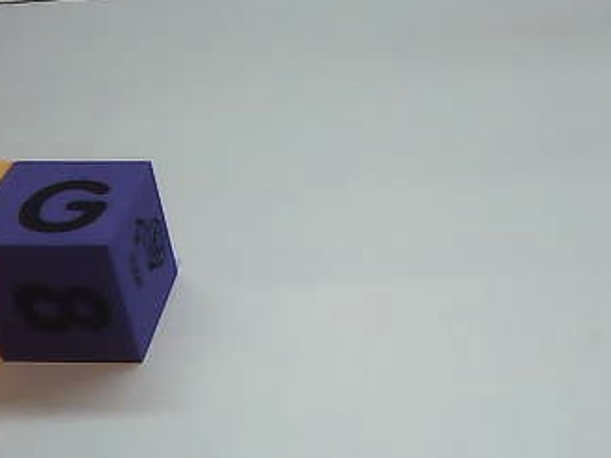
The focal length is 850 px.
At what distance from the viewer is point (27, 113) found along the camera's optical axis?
1.526ft

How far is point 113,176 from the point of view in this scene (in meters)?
0.300

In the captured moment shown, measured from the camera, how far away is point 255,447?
0.850 feet

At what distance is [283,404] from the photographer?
27.3 centimetres

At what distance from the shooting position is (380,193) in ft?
1.218

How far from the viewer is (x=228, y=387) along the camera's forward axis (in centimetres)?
28.2

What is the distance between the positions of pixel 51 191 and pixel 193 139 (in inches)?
5.51

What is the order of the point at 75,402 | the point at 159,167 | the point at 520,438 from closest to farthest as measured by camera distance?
the point at 520,438
the point at 75,402
the point at 159,167

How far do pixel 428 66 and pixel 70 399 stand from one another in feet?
0.908

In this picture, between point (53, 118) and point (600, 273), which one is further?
point (53, 118)

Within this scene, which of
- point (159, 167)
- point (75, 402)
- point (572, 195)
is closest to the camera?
point (75, 402)

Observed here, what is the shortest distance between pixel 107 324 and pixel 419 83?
0.237 metres

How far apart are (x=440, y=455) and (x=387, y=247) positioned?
108 millimetres

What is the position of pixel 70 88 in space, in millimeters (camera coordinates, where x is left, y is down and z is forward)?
(130, -77, 487)

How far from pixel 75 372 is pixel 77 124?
0.189 meters

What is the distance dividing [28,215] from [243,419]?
9.6 cm

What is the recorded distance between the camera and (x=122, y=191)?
291mm

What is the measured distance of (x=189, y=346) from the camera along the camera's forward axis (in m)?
0.301

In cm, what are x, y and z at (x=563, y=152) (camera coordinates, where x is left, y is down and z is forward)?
(-11.7, -3.5, 38.4)

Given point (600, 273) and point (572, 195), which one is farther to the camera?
point (572, 195)

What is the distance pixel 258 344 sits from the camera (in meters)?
0.298

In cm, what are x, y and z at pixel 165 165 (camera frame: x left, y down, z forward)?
(6.6, -2.9, 40.7)

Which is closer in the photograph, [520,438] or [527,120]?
[520,438]
